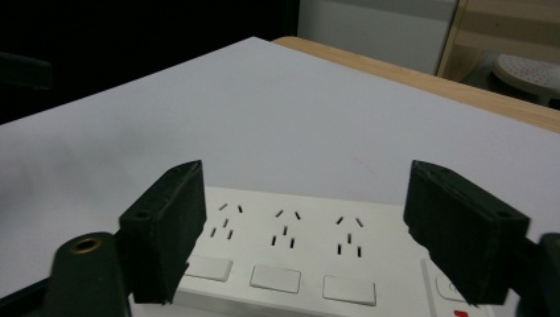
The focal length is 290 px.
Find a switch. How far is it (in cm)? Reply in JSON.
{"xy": [345, 289], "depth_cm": 16.6}
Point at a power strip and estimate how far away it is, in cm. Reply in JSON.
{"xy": [297, 255], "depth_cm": 18.4}
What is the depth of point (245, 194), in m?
0.23
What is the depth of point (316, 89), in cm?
40.2
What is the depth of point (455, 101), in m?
0.36
